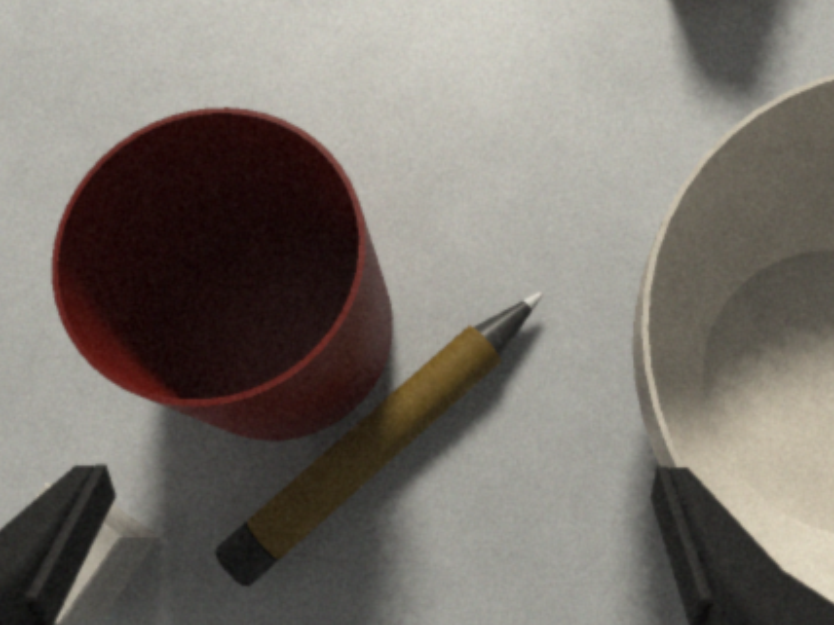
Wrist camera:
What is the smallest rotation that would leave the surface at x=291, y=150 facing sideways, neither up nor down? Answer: 1°
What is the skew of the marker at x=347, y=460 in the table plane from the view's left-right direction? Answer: 41°
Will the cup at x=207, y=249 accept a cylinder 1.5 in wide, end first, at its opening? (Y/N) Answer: Y
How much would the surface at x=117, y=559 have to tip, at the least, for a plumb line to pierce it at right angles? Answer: 89°
